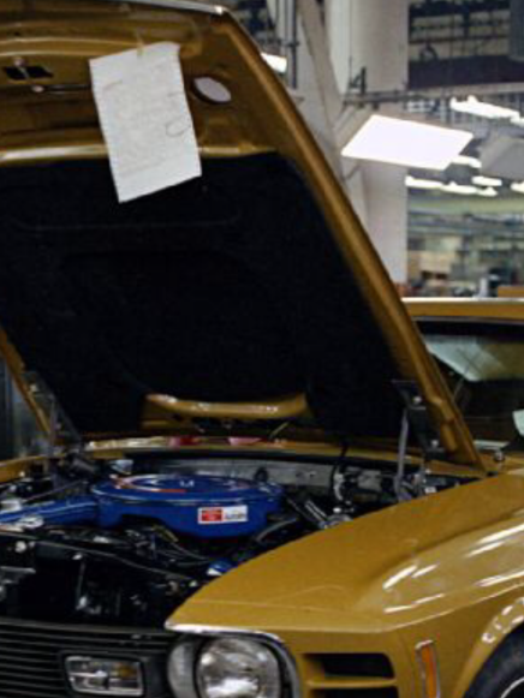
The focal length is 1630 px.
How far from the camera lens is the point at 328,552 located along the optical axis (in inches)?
141

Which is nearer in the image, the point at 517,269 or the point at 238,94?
the point at 238,94

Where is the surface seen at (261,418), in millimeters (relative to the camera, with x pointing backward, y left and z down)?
(-4593, 2, 196)

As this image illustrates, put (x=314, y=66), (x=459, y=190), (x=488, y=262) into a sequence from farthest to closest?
(x=488, y=262) > (x=459, y=190) > (x=314, y=66)

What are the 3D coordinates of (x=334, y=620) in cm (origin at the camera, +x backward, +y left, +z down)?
(-323, -15, 54)

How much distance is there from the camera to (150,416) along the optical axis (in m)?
4.84

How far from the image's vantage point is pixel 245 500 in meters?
4.18

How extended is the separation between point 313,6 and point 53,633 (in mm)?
10949

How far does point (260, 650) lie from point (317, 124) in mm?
10880

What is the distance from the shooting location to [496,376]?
15.8 feet

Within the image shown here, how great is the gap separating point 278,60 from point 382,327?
1047 cm

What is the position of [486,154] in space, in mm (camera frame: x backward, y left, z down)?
(-19349, -2593, -2245)

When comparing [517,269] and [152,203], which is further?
[517,269]

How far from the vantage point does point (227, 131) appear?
3.87m

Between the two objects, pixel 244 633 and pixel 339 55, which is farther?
pixel 339 55

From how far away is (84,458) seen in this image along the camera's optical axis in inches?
192

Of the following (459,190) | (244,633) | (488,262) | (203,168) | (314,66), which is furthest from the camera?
(488,262)

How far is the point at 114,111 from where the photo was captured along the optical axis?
3865 millimetres

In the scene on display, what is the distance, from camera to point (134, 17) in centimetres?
364

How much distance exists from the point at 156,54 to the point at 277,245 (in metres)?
0.60

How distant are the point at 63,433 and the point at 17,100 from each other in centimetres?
124

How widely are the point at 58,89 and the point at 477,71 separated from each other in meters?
15.4

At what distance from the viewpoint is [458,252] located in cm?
3495
